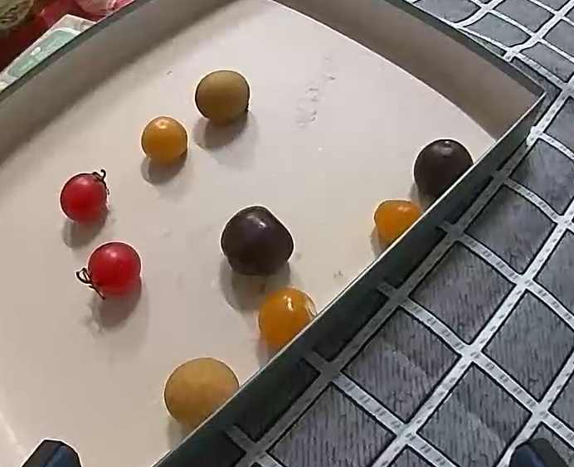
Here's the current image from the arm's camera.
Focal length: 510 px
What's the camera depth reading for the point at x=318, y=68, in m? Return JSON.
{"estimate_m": 0.273}
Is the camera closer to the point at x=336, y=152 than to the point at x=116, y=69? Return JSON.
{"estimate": true}
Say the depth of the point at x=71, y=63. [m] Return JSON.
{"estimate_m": 0.261}
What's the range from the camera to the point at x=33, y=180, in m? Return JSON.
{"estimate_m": 0.249}
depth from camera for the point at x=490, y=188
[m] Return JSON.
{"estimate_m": 0.235}
